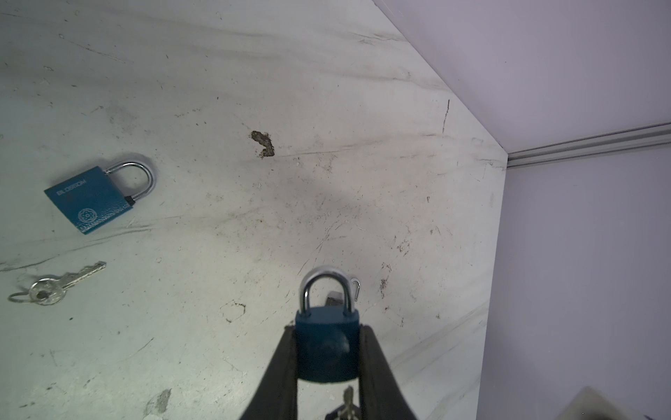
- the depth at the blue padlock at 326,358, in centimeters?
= 7.9
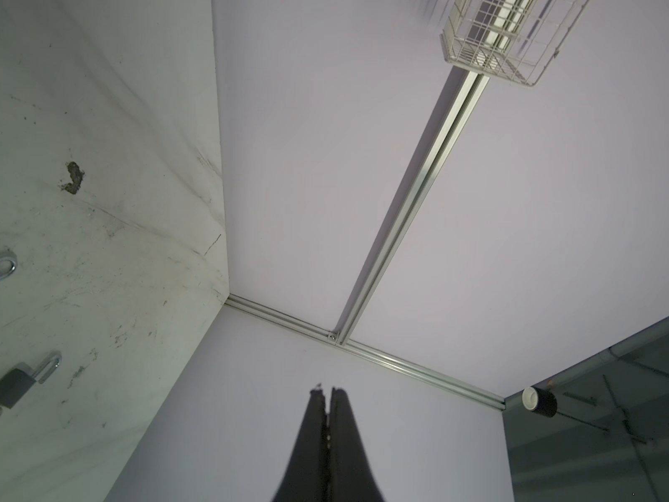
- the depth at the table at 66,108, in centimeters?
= 25.5
